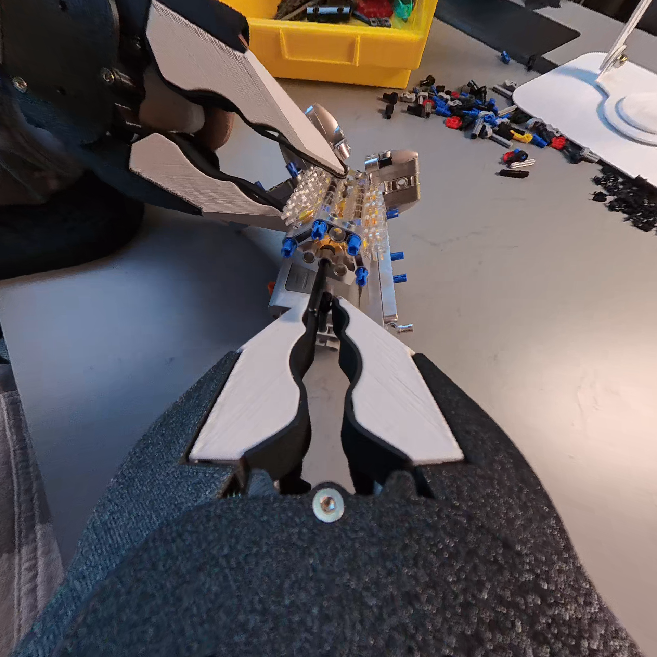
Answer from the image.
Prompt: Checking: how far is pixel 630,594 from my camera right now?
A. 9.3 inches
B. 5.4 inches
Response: B

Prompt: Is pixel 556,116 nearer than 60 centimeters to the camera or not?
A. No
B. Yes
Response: B

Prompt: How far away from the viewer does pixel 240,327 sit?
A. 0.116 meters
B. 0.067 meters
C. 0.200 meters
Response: C

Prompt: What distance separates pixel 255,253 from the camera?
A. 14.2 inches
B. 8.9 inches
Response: B

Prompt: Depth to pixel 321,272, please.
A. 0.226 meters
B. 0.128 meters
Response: B

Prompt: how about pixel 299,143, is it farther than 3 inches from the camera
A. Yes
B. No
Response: A

